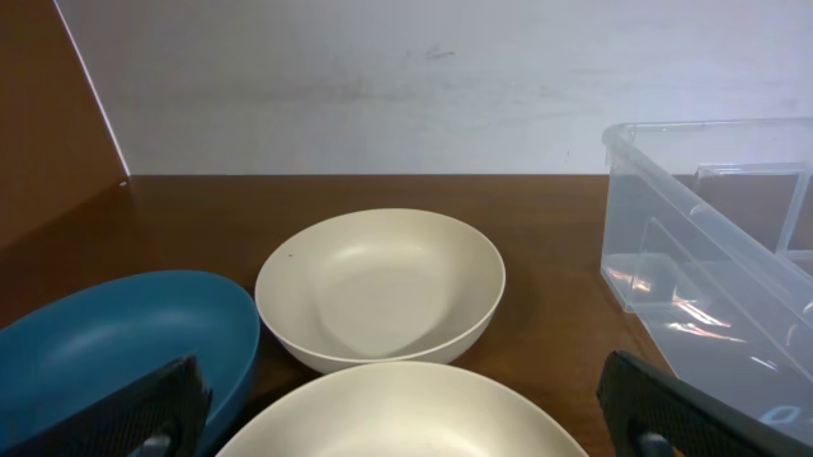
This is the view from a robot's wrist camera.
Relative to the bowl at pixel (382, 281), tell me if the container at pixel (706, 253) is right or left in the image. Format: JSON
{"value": "right"}
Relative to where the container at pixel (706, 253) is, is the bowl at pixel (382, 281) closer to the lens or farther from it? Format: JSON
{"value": "farther"}
